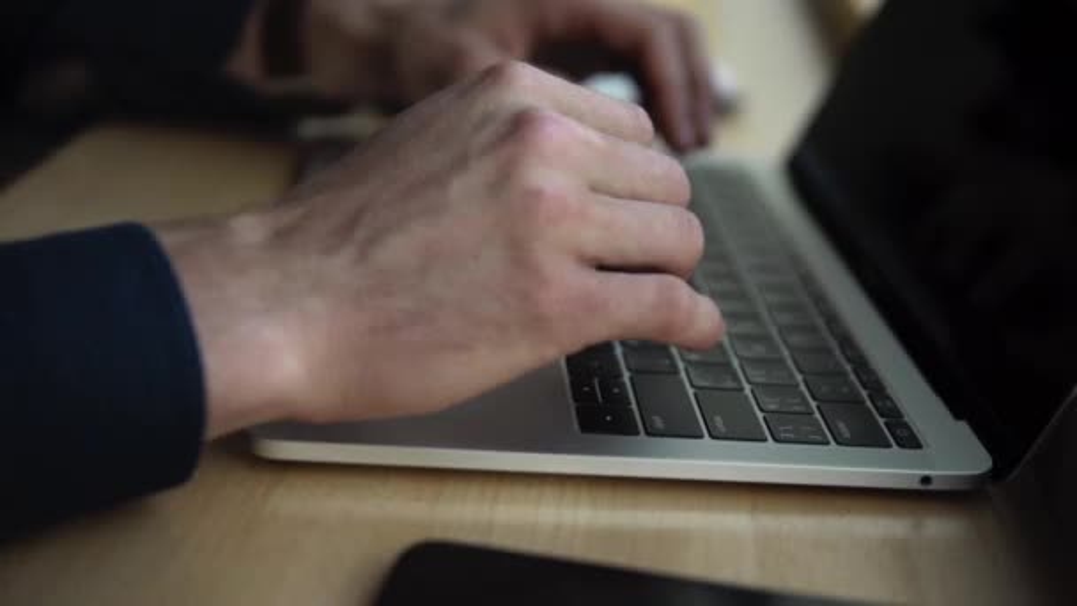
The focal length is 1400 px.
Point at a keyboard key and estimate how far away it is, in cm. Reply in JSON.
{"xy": [666, 406], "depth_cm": 41.1}
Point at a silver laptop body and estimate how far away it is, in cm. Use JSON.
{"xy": [565, 449], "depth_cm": 38.8}
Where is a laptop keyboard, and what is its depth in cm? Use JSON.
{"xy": [753, 358], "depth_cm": 44.8}
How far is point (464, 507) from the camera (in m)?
0.379
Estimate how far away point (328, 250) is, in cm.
38.5
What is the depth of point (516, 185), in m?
0.394
